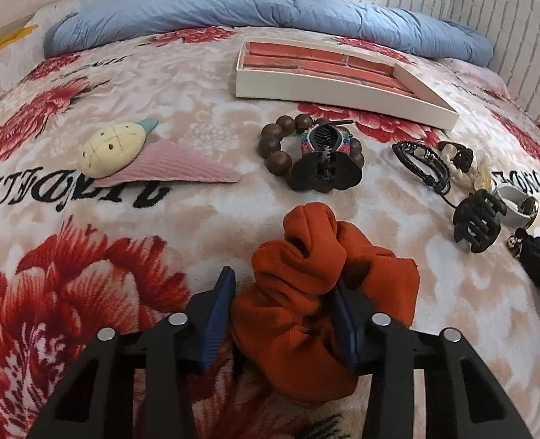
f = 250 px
- Relative to the camera, is the rust-orange scrunchie at <314, 301> nearer than the spot at pixel <182, 44>? Format: JSON
- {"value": true}
- From where this photo was taken, how far away is the floral blanket at <77, 276> in m? Format: JSON
- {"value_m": 0.112}
- Depth reading at the white tray at <342, 103> in m? Format: JSON
- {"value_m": 0.275}
- Given the spot at pixel <142, 42> and the spot at pixel <122, 202>, return the one farther from the camera. Format: JSON
- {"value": "spot at pixel <142, 42>"}
